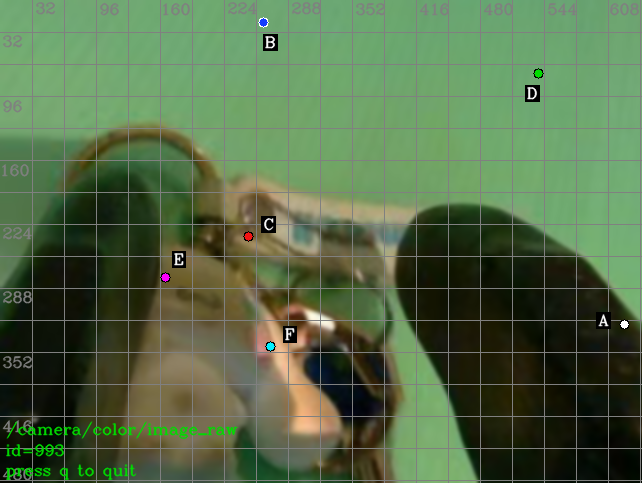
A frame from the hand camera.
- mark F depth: 11 cm
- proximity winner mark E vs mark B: mark E
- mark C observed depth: 13 cm
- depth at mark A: 7 cm
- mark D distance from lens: 18 cm
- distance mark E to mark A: 6 cm
